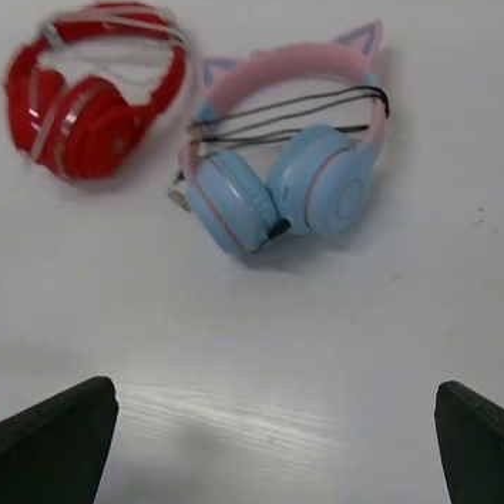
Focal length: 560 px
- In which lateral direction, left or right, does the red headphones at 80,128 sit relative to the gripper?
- left
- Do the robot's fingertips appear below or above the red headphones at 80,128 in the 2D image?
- below
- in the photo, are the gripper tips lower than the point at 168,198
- yes
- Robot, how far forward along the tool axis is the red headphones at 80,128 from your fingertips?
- 33.6 centimetres
